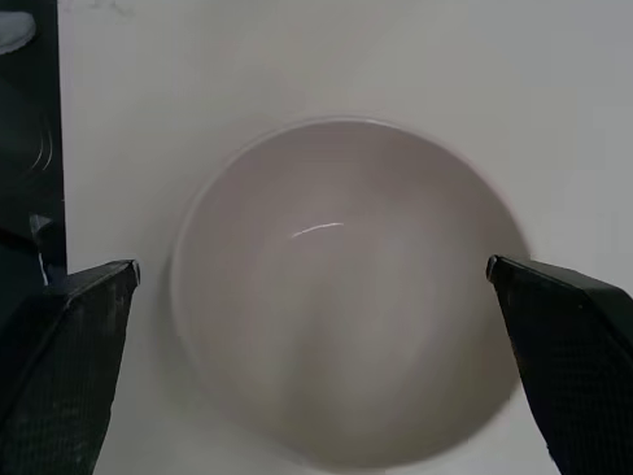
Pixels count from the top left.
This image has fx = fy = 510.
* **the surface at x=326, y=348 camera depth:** 22.4 centimetres
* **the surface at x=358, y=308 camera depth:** 23.1 centimetres
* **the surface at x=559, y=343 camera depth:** 8.1 centimetres
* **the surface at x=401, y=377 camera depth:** 21.8 centimetres
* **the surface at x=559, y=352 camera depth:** 8.1 centimetres
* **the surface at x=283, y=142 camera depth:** 20.0 centimetres
